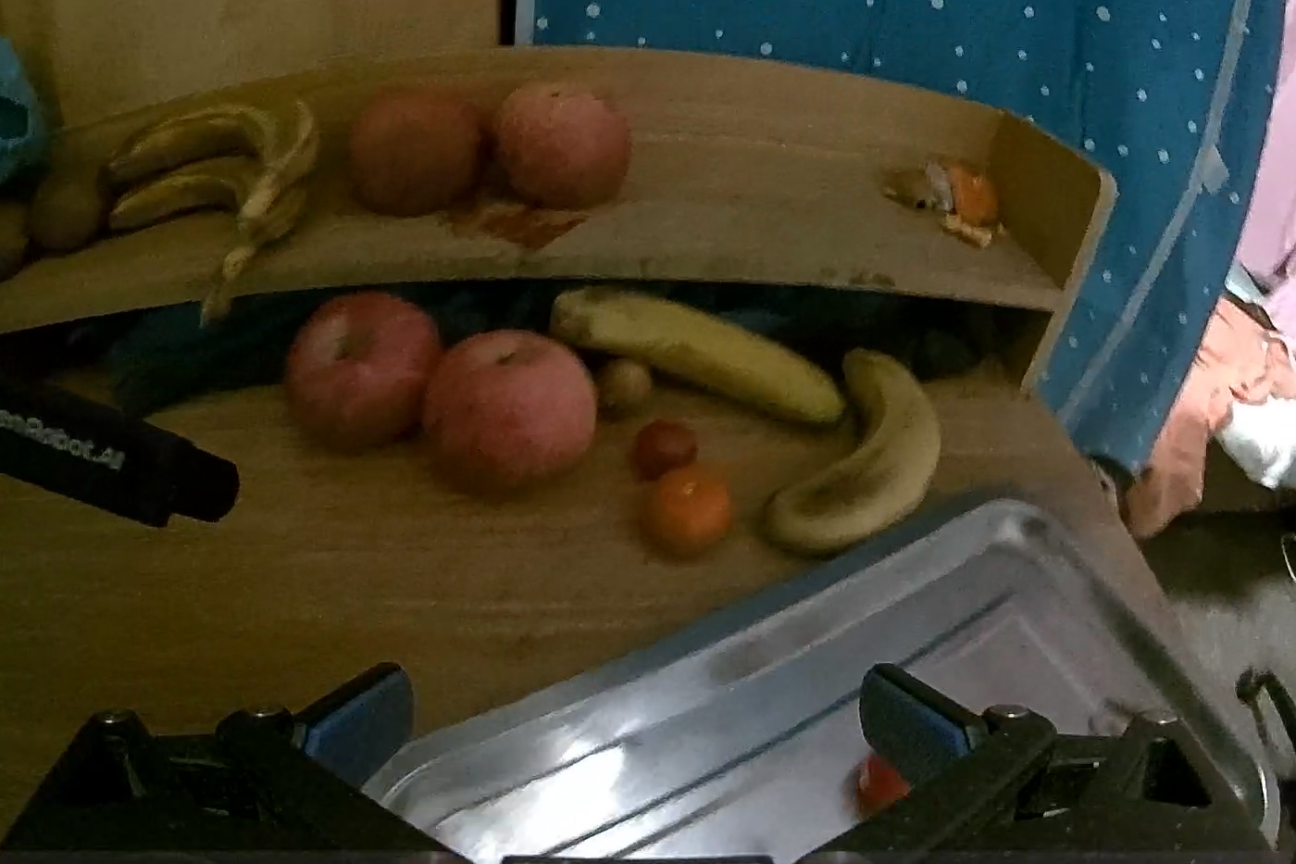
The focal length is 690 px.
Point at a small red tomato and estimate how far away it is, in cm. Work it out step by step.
Position in the image: (666, 444)
Edges: (633, 459), (694, 433)
Apparent span = √((694 - 633)² + (459 - 433)²) = 66 px
True span ≈ 2.7 cm
Depth = focal length · true span / apparent span = 690 · 2.7 / 66 = 28.2 cm
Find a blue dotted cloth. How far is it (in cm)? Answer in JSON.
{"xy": [1109, 6], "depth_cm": 25.1}
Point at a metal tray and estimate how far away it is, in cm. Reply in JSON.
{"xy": [718, 741], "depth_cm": 21.0}
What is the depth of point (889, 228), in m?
0.33
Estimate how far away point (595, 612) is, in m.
0.24
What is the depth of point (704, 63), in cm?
31.3
